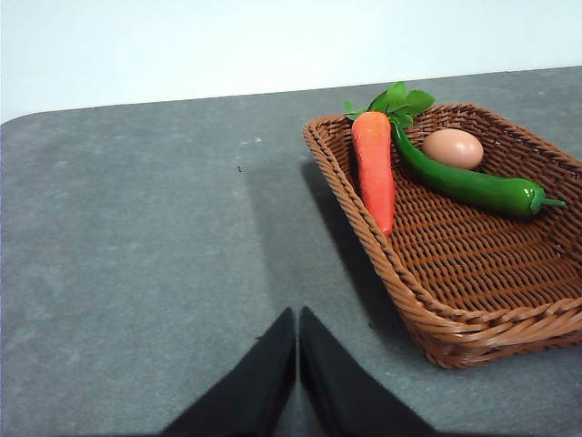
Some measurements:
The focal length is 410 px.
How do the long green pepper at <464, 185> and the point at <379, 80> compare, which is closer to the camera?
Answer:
I'd say the long green pepper at <464, 185>.
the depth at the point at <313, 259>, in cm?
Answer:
Looks like 33.9 cm.
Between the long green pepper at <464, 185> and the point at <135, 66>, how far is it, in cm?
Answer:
It comes to 54.9 cm.
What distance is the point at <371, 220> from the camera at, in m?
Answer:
Roughly 0.265 m.
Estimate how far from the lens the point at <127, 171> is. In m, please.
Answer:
Around 0.485 m.
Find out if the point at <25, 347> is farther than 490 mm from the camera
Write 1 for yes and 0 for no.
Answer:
0
